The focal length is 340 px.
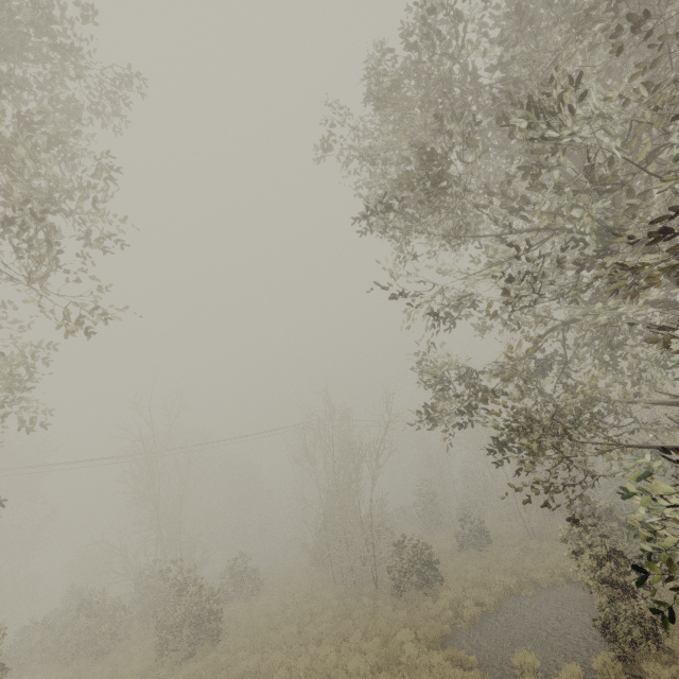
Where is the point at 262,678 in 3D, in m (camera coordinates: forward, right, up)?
(11.70, -2.65, -11.68)

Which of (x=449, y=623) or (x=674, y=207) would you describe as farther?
(x=449, y=623)

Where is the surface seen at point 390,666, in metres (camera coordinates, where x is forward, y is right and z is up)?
(10.13, 1.54, -9.77)

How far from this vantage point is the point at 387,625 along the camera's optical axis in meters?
12.7

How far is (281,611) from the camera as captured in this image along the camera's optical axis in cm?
1795

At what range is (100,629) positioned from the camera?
17312mm

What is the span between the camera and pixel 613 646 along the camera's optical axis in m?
8.16

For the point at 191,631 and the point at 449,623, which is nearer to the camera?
the point at 449,623

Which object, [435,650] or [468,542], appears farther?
[468,542]

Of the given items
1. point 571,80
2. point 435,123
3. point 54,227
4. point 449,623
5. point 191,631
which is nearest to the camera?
point 571,80

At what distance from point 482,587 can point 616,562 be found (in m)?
9.01

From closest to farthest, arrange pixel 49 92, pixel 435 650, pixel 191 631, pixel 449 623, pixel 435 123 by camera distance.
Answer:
pixel 435 123 < pixel 49 92 < pixel 435 650 < pixel 449 623 < pixel 191 631

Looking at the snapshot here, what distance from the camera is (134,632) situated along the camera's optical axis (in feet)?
66.0

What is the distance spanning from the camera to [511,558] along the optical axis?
18141 millimetres

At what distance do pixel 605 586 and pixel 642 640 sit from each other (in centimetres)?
109

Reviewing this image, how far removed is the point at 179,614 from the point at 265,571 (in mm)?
16682

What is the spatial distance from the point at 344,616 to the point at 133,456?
17.2 meters

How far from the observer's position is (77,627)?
663 inches

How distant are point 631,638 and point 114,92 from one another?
18.0m
